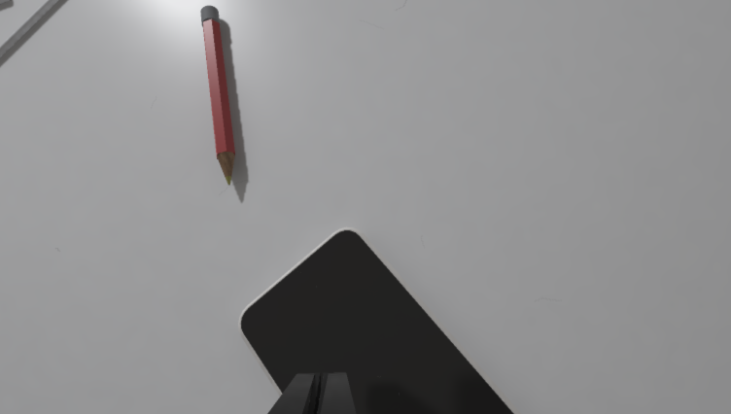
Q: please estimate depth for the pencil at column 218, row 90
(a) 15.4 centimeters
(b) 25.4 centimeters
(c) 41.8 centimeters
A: b
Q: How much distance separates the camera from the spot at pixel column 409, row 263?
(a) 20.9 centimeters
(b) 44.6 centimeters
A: a
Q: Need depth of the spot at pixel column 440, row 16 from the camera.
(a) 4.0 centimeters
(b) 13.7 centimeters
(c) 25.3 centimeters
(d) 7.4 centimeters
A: c
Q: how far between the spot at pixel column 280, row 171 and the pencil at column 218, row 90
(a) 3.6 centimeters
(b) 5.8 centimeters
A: b
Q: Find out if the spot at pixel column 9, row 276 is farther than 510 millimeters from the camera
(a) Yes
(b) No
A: b
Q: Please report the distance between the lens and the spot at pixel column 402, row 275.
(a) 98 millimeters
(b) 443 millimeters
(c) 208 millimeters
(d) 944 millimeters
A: c
